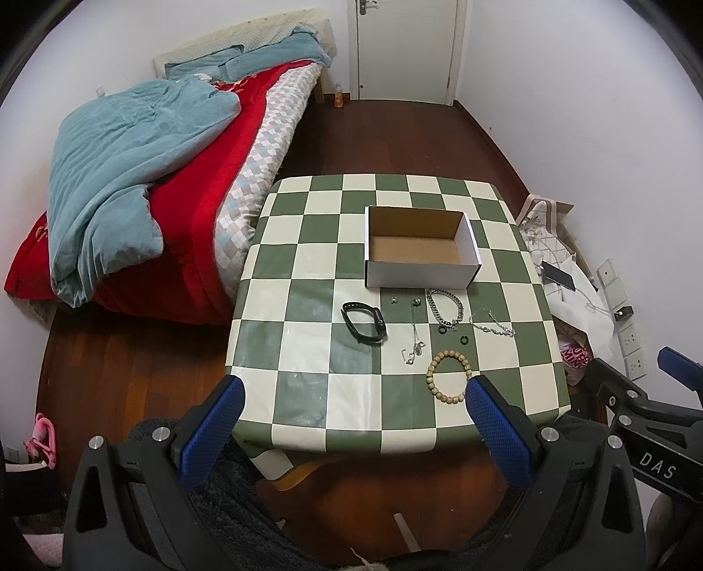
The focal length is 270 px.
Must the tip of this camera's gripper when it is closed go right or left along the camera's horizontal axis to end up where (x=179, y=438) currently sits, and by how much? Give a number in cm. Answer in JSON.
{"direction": "left", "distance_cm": 5.3}

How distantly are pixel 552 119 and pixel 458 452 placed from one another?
1413 millimetres

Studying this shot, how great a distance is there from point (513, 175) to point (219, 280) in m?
1.55

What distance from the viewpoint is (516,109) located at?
102.7 cm

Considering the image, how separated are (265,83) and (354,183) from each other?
1021 millimetres

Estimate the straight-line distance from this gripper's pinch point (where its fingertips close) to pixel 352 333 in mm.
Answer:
261

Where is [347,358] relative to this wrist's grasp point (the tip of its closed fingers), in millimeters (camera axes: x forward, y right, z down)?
(247, -8, 51)

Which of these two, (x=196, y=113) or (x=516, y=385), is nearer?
(x=516, y=385)

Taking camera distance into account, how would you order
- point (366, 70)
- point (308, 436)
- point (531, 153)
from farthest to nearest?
point (366, 70) → point (531, 153) → point (308, 436)

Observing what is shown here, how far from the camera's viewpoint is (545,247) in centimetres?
78.3

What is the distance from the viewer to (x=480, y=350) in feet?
1.23

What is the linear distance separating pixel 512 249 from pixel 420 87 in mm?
2146

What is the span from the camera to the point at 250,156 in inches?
24.88

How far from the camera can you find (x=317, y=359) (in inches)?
14.87

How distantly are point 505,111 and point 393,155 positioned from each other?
0.80 m

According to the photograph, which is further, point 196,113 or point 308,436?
point 196,113

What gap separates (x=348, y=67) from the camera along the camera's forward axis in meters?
1.60

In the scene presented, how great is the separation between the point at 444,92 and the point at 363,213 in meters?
2.19

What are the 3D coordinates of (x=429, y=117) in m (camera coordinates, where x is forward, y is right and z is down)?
(1.699, 0.587, -1.403)

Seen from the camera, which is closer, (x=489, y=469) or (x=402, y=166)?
(x=489, y=469)

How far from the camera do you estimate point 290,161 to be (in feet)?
4.49

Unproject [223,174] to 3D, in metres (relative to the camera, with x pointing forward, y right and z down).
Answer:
(0.550, -0.314, -0.300)

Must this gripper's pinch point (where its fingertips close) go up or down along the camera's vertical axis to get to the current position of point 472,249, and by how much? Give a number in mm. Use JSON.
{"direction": "up", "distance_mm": 113}

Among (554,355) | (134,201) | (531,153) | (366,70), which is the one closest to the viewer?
(554,355)

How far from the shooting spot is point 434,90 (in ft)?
5.74

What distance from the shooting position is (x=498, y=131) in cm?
129.2

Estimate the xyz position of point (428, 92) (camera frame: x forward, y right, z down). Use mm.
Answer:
(1779, 649, -1793)
